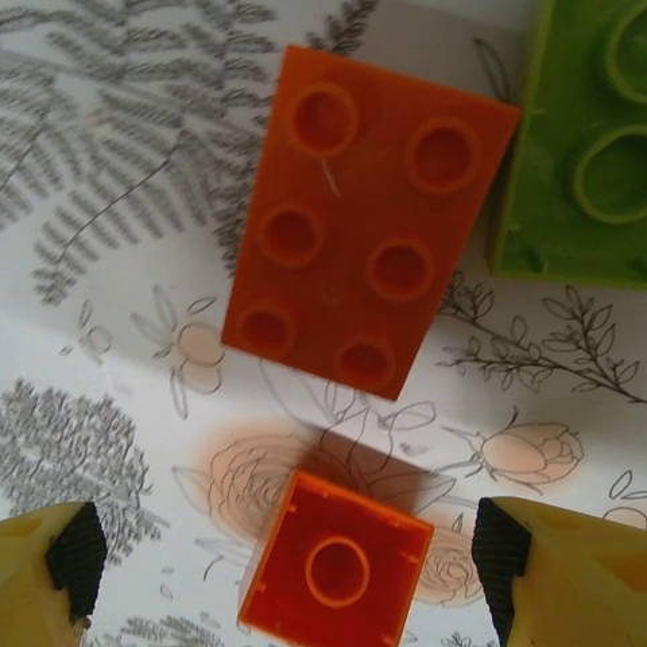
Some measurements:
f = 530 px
Q: To push the green lego near x=607, y=188 closer to the small orange plastic lego brick near x=337, y=573, which way in the camera image should the gripper shove it, right or left?
A: Left.
Q: Scanning the image column by column from right to left, which do you reach first, the green lego near x=607, y=188 or the small orange plastic lego brick near x=337, y=573?
A: The green lego.
